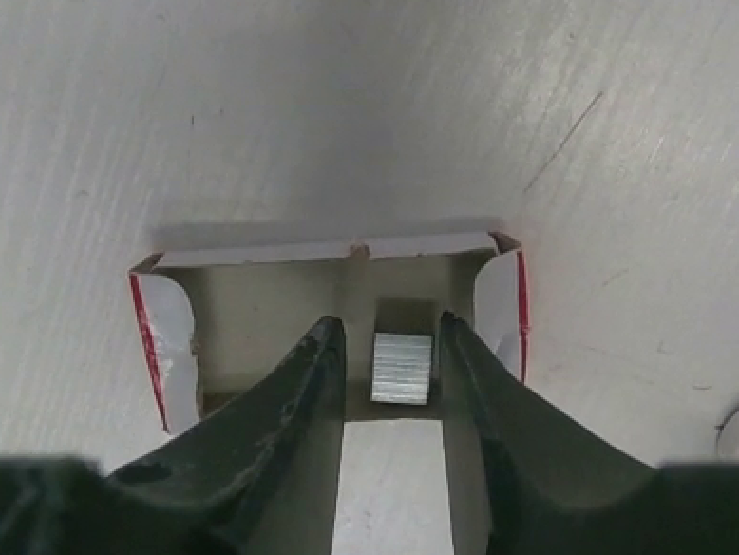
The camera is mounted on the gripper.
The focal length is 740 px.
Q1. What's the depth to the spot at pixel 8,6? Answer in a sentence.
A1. The spot at pixel 8,6 appears at a camera distance of 5.2 in.

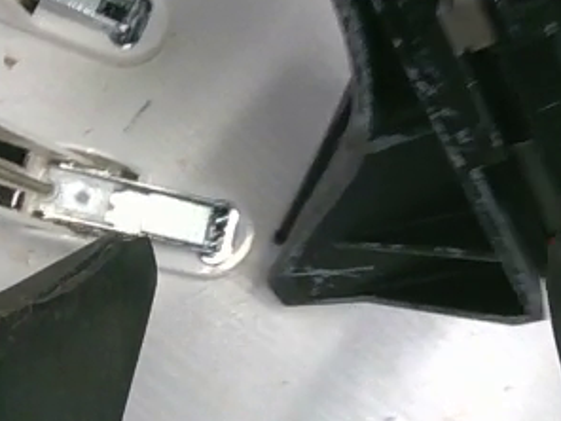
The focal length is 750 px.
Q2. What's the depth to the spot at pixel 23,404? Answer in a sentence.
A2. The spot at pixel 23,404 appears at a camera distance of 4.0 in.

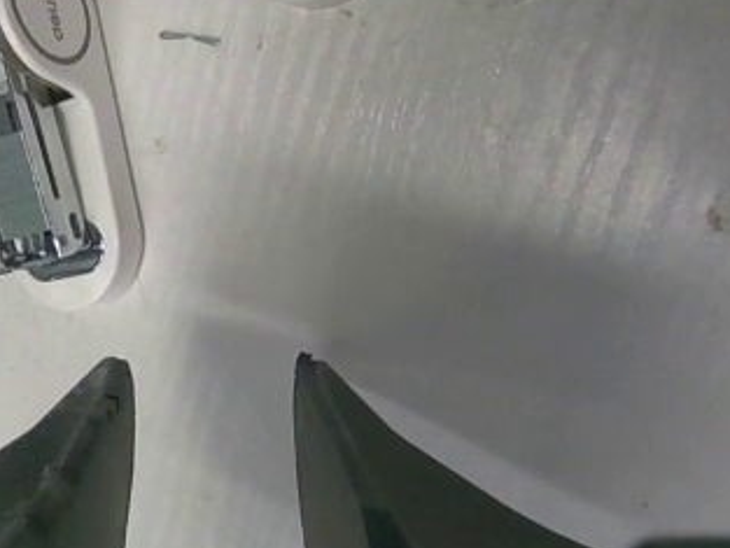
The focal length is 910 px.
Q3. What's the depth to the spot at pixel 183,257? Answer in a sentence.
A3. The spot at pixel 183,257 appears at a camera distance of 6.5 in.

